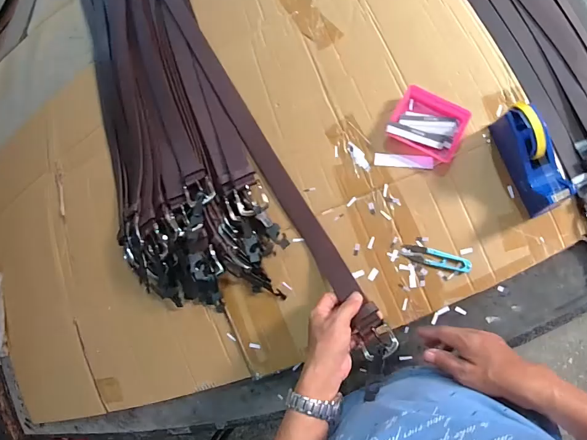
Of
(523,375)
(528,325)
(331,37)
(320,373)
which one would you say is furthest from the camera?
(331,37)

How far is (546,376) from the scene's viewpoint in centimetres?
31.2

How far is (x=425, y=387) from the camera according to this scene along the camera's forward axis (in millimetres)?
391

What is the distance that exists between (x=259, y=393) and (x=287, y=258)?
24.2cm

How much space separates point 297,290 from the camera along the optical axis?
1.866ft

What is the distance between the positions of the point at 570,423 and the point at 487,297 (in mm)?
246

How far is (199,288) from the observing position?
0.627m

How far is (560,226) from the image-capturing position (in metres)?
0.463

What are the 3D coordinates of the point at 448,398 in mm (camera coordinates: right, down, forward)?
(156, 195, 350)

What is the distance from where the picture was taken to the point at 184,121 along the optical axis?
2.097 ft

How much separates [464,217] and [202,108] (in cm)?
47.2

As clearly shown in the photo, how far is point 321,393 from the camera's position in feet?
1.363

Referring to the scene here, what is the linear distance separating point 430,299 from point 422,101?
0.300 meters

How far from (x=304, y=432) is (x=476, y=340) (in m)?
0.226

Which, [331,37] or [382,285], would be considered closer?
[382,285]

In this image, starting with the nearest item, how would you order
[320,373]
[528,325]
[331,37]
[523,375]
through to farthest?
[523,375]
[320,373]
[528,325]
[331,37]

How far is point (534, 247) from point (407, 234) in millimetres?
194

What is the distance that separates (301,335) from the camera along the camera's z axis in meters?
0.560

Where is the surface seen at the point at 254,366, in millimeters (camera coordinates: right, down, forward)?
(-71, 231, 575)

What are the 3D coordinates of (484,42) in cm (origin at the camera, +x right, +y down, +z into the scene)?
(30.2, -29.9, 52.0)

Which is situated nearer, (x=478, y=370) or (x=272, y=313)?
(x=478, y=370)

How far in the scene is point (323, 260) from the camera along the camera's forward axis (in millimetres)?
564
